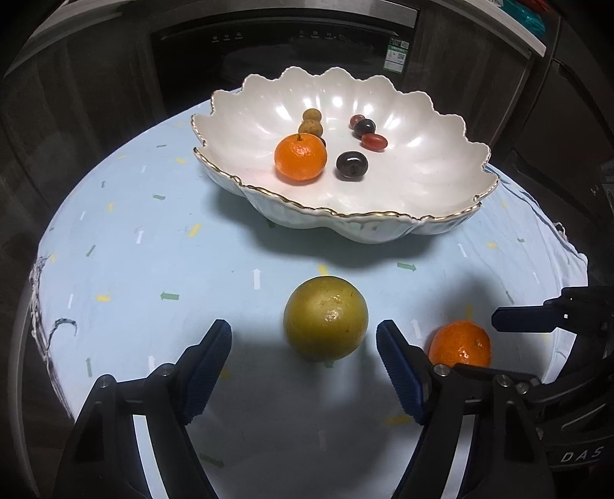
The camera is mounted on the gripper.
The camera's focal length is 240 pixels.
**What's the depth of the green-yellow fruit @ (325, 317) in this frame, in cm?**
11.1 centimetres

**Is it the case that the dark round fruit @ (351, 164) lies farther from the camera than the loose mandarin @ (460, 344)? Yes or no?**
Yes

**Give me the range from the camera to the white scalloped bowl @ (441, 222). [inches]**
4.9 inches

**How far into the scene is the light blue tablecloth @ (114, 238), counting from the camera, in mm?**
171 millimetres

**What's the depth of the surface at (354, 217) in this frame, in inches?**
4.5 inches

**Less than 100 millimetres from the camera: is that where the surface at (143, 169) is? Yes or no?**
No

